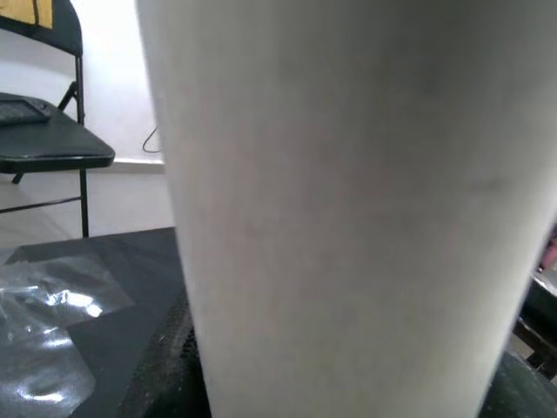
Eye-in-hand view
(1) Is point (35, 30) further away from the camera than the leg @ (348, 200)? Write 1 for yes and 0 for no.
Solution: 1
